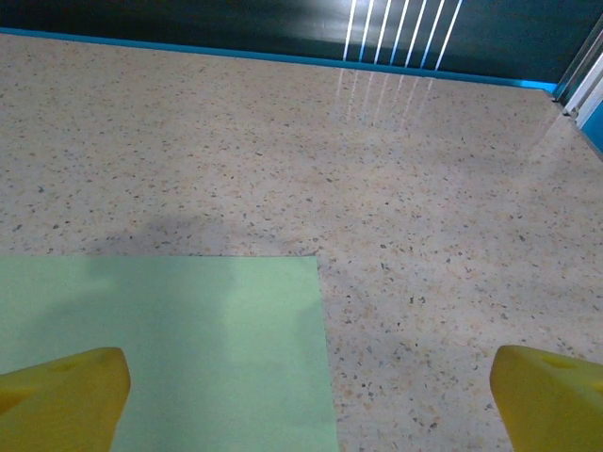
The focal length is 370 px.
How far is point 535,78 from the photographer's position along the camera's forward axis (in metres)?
0.441

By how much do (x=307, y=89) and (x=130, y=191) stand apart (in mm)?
198

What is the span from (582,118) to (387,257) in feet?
1.239

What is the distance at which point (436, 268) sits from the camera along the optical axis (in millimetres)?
224

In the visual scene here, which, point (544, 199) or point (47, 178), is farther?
point (544, 199)

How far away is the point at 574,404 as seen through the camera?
66 millimetres

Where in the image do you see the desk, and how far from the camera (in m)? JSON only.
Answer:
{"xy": [424, 188], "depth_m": 0.274}

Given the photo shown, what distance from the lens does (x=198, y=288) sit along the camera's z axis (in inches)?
7.84

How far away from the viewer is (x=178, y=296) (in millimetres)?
195

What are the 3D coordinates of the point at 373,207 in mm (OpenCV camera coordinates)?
(49, -15, 255)

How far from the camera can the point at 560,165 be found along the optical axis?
313 mm

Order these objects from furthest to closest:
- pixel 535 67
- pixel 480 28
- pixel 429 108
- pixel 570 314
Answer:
1. pixel 535 67
2. pixel 480 28
3. pixel 429 108
4. pixel 570 314

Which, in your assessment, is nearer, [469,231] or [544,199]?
[469,231]

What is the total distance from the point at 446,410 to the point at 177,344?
130 millimetres

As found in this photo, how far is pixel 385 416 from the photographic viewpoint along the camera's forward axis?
0.164m

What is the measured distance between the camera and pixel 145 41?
41.4 cm

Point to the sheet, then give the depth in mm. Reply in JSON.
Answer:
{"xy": [170, 348], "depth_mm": 176}

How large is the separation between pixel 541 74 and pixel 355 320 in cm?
42.5

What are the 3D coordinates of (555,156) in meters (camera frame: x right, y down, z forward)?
(0.222, -0.064, 0.321)
